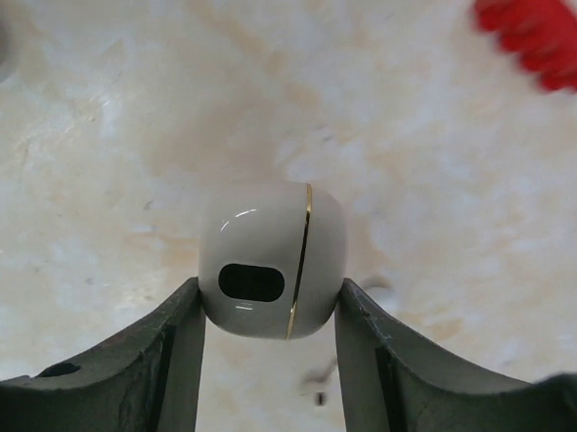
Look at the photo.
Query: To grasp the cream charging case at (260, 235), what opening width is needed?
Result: The span of the cream charging case at (260, 235) from edge to edge is 43mm.
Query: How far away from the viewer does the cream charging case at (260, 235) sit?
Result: The distance between the lens and the cream charging case at (260, 235) is 114mm.
